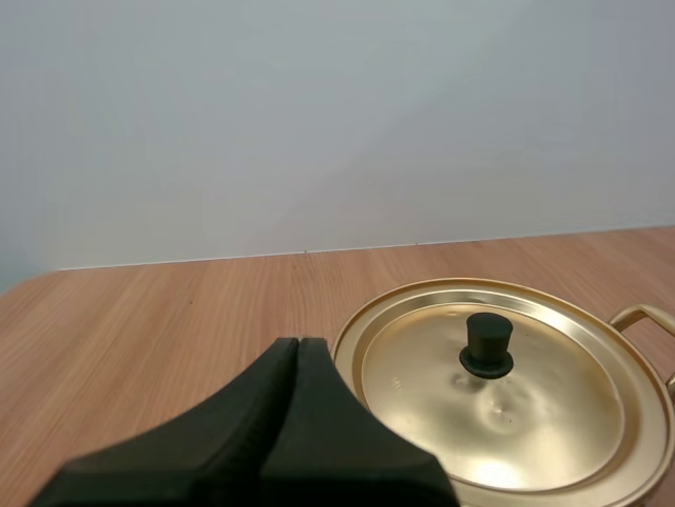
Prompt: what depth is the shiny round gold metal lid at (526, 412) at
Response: 19.7 centimeters

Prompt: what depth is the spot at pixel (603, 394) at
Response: 20.6 centimeters

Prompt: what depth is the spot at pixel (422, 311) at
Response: 27.7 centimeters

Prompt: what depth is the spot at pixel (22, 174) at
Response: 43.2 centimeters

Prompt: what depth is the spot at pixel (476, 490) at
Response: 16.0 centimeters

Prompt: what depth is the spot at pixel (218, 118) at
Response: 42.3 centimeters

